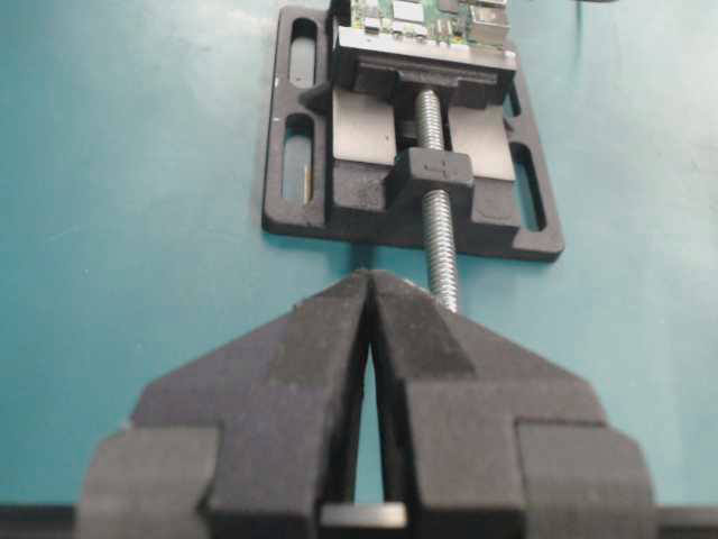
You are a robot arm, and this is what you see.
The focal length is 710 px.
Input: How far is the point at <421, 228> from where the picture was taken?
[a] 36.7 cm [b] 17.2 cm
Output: [a] 36.7 cm
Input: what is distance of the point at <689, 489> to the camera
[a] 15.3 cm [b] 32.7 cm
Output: [b] 32.7 cm
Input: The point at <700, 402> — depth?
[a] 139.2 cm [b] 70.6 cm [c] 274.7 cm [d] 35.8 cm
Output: [d] 35.8 cm
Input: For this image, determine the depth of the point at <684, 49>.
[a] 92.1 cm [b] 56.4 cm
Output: [b] 56.4 cm
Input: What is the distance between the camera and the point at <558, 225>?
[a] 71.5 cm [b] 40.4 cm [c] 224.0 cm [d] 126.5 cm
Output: [b] 40.4 cm
